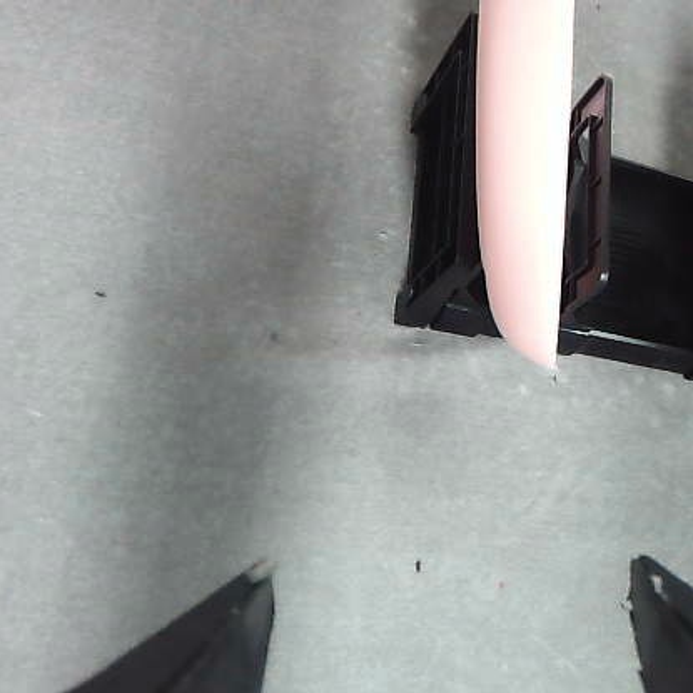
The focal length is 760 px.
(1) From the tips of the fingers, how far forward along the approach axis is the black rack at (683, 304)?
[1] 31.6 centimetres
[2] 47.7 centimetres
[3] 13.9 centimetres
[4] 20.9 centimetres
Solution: 1
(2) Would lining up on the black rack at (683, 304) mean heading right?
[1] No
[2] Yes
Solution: 2
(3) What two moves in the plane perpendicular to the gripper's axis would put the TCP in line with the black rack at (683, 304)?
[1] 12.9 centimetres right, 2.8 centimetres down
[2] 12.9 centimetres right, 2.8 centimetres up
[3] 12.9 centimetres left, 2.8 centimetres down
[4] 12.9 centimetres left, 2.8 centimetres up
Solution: 1
